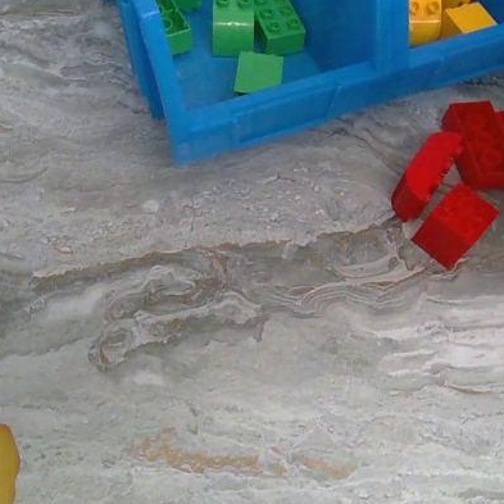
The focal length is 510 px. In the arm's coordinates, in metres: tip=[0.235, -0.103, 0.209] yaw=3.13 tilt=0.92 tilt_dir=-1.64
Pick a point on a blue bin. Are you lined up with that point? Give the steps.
Blue bin: at (266, 96)
Where the gripper would land, going straight down: (241, 495)
Offset right in the image ≈ 0.010 m
Offset up in the image ≈ 0.222 m
Image right, in the arm's axes = (cos(yaw), sin(yaw)) = (cos(3.13), sin(3.13)) = (-1.000, 0.012)
Image up, in the arm's axes = (-sin(yaw), cos(yaw)) = (-0.012, -1.000)
Move = offset right · image right + offset up · image up = 0.010 · (-1.000, 0.012) + 0.222 · (-0.012, -1.000) = (-0.013, -0.222) m
Target = tip + move = (0.235, -0.103) + (-0.013, -0.222) = (0.222, -0.325) m
Length of the move = √((-0.013)² + (-0.222)²) = 0.222 m
Lined up (within 0.02 m)? 0.222 ≥ 0.02, so no
